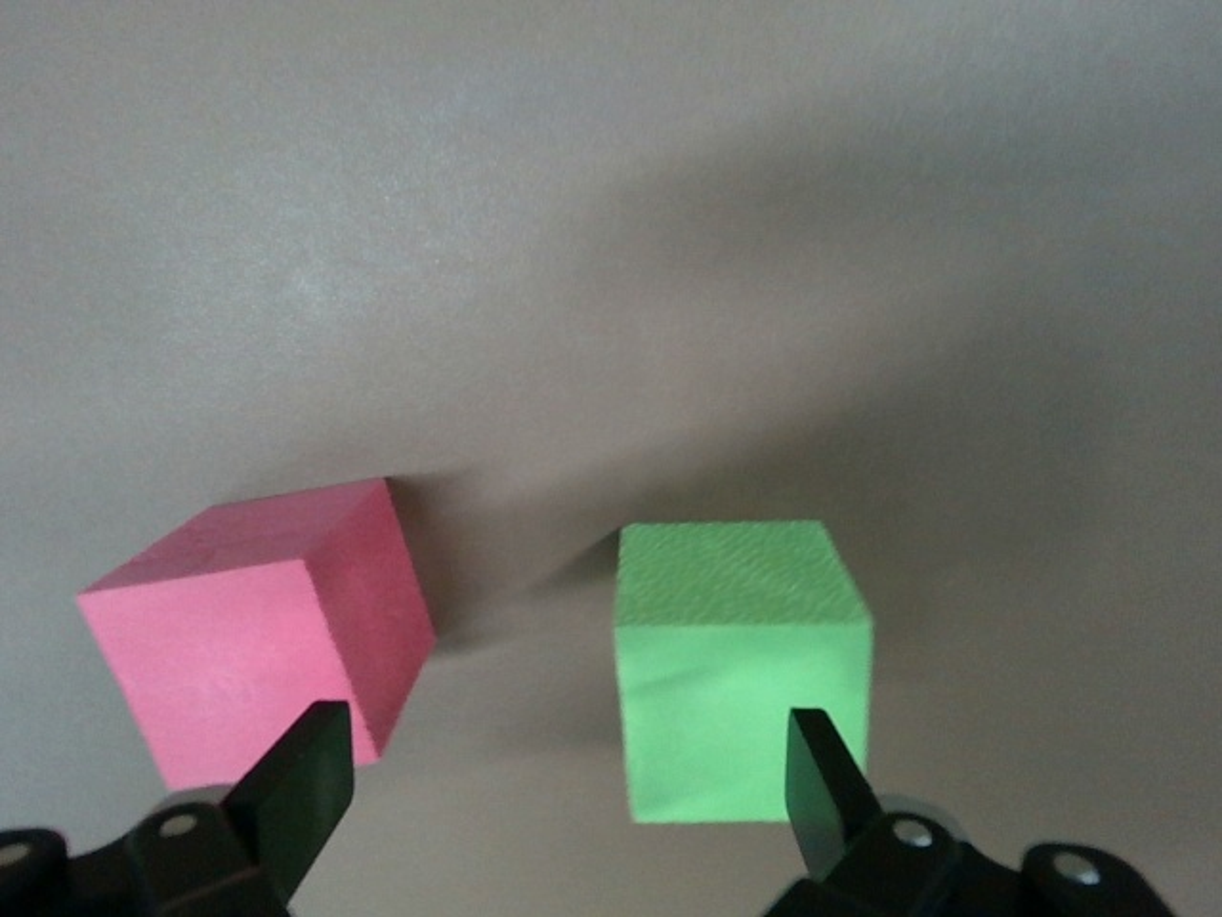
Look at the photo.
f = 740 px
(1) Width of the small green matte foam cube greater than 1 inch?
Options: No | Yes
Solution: Yes
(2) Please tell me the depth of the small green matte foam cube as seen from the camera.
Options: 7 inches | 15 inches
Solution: 7 inches
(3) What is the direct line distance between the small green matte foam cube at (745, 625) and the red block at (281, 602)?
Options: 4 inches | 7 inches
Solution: 4 inches
